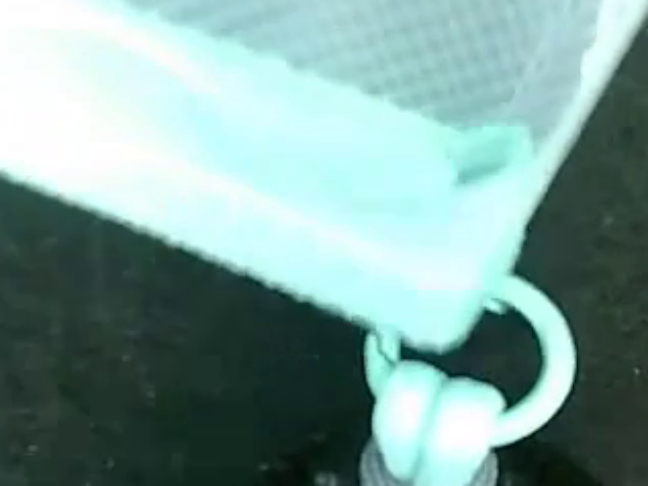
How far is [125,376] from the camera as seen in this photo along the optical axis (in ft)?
0.460

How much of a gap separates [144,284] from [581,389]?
0.208 feet

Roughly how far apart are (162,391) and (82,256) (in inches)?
0.97

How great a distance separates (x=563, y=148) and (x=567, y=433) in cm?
4.9

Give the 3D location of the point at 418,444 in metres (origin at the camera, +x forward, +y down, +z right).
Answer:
(0.112, 0.025, 0.011)

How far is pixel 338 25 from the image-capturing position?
108 mm

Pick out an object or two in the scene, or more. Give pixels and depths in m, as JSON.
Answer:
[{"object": "mint strap", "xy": [432, 425], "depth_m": 0.110}]

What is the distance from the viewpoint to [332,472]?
0.119m

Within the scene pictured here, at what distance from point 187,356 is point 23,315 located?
0.076 ft

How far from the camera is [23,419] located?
0.491 ft

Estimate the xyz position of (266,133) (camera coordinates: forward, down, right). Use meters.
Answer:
(0.114, -0.013, -0.007)

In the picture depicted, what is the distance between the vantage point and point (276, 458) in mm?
147

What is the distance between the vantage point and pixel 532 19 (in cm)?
10.5

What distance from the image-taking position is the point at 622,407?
0.131 m

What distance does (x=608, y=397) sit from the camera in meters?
0.130

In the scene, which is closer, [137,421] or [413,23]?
[413,23]
